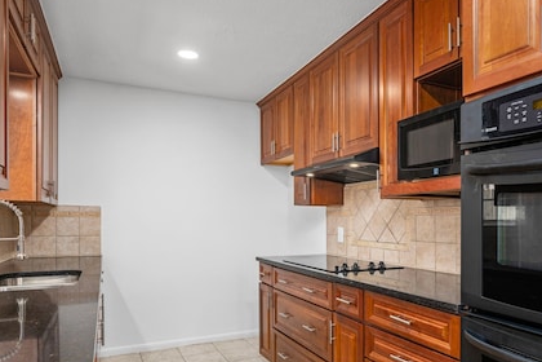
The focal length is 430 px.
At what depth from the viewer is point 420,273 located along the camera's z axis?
7.82 ft

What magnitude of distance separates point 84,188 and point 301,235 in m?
2.04

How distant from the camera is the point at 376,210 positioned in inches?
123

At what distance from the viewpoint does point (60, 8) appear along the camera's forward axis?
2.71 metres

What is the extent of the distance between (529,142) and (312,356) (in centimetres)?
189

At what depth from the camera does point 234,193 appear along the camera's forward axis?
14.5 feet

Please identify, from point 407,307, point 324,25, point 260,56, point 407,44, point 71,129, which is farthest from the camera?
point 71,129

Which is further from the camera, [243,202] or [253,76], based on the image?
[243,202]

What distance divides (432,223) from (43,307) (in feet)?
6.62

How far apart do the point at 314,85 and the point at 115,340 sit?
283 cm

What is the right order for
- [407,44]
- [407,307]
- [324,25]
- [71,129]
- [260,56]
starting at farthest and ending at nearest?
[71,129], [260,56], [324,25], [407,44], [407,307]

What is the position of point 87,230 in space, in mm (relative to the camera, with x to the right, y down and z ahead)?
(-1573, 446, 3935)

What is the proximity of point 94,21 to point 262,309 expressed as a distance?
2324 mm

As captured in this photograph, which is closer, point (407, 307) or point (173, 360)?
point (407, 307)

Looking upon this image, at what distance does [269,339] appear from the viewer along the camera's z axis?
3326mm

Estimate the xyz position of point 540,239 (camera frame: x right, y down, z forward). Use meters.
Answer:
(0.79, 0.17, 1.15)

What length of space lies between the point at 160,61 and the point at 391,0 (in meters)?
1.84

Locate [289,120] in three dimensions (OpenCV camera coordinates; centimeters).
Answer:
(18, -52, 381)

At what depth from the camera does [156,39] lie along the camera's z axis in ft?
10.0

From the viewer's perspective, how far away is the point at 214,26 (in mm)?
2814

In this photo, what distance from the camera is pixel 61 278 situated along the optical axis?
9.63 ft

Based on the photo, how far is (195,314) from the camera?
13.7 ft

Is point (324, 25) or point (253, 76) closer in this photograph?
point (324, 25)
